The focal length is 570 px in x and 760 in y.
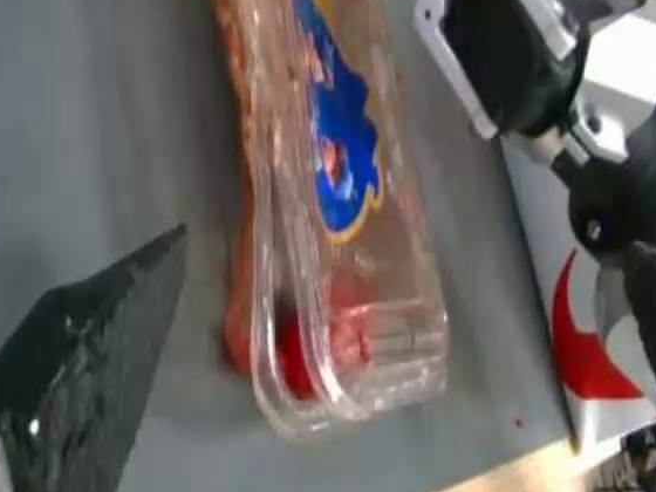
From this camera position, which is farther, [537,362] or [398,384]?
[537,362]

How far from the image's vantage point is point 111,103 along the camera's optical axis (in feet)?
0.575

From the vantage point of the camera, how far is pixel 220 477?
17.4 cm

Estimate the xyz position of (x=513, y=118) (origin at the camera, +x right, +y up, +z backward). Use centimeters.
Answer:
(6.5, 3.4, -19.8)

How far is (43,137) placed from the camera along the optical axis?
153 mm

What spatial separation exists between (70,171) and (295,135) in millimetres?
61

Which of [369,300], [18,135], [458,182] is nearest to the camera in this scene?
[18,135]

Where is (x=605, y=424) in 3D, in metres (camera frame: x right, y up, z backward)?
(0.236, -0.114, -0.469)

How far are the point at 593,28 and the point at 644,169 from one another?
5.3 centimetres

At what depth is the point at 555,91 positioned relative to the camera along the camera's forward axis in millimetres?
192

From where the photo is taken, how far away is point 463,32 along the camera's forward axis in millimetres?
197

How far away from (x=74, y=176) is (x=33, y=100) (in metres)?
0.017

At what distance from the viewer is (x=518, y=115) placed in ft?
0.645

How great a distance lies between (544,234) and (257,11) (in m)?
0.386

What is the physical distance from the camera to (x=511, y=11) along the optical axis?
185mm

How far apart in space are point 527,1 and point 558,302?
0.343 metres

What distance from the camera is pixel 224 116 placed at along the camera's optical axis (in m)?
0.215

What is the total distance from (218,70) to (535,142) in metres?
0.122

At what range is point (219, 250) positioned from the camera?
0.196 metres

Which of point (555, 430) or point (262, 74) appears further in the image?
point (555, 430)

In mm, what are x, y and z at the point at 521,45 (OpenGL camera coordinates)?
(64, 50, -187)

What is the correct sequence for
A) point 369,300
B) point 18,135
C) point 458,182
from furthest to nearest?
point 458,182 → point 369,300 → point 18,135

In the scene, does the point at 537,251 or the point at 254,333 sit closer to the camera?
the point at 254,333
